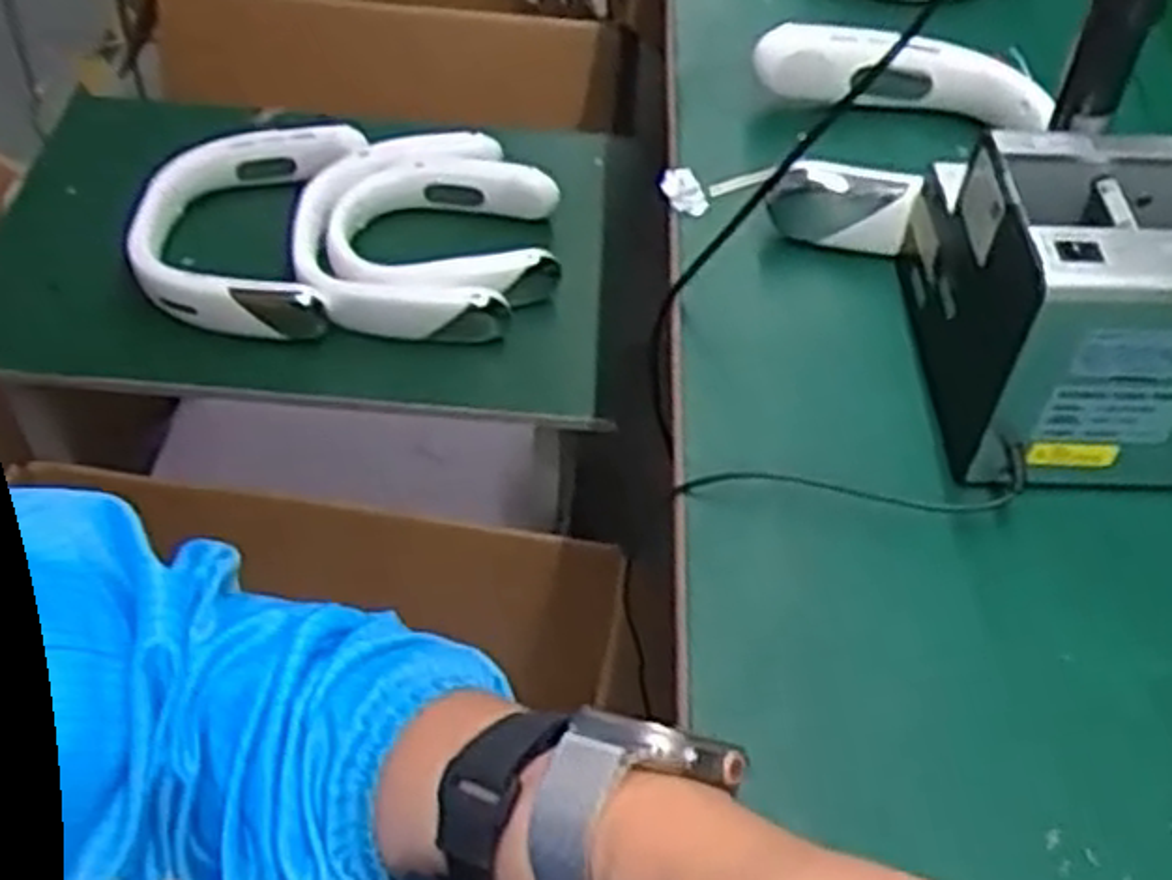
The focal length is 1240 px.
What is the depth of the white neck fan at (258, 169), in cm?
114.7
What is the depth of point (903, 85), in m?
0.87
